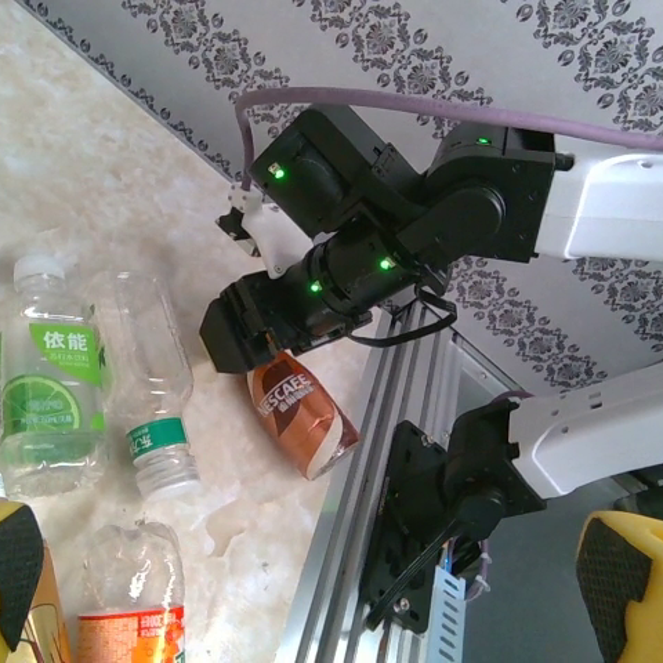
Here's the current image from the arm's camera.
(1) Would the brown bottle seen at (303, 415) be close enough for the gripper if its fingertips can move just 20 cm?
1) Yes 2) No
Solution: 2
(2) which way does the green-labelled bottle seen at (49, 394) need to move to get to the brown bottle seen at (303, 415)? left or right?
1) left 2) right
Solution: 2
